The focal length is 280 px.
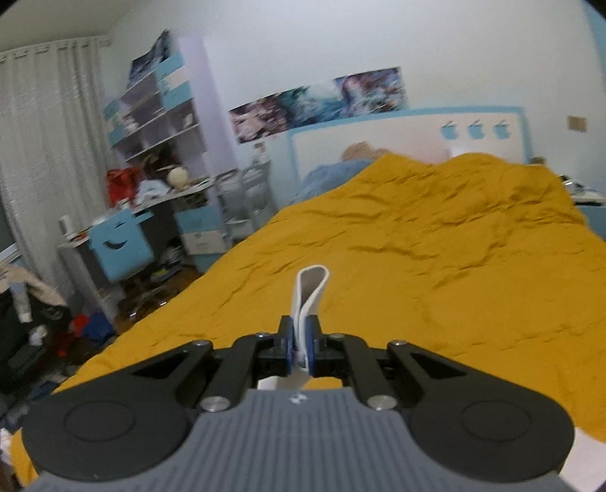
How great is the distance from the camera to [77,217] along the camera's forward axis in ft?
6.66

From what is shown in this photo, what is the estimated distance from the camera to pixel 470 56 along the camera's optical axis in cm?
116.4

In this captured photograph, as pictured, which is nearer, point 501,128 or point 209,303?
point 209,303

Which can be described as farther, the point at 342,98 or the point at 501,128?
the point at 342,98

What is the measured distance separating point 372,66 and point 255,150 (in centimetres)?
109.8

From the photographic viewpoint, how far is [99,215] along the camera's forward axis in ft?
7.43

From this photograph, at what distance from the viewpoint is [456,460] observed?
37 millimetres

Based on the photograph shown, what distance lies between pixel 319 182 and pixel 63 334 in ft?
6.83

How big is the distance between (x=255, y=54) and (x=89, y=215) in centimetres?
206.1

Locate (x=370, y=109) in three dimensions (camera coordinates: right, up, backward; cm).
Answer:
(46.2, 94.3, -161.4)

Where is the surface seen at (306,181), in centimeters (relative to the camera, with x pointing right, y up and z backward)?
(4.1, 40.5, -150.9)

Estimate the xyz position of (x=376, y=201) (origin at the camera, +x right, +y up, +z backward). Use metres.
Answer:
(0.355, 0.246, -1.252)

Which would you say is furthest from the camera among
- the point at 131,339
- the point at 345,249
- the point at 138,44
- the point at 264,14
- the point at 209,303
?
the point at 138,44

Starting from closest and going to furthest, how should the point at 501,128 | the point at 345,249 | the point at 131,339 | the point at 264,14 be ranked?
the point at 131,339
the point at 345,249
the point at 501,128
the point at 264,14

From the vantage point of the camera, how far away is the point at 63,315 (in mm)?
1489

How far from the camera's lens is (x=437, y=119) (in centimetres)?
142.6

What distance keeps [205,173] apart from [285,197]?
694mm

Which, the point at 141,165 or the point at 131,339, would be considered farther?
the point at 141,165

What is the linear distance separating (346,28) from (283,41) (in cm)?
46.2

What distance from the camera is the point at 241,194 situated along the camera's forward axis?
199.5cm

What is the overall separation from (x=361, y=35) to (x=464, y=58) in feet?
2.22

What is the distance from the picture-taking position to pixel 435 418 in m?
0.05

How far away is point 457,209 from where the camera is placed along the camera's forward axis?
1.02 meters
